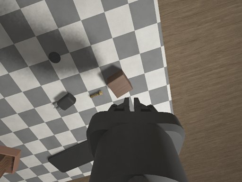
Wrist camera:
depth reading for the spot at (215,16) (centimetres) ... 103.8
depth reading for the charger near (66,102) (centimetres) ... 26.7
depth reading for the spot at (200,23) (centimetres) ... 105.3
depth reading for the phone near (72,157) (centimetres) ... 36.0
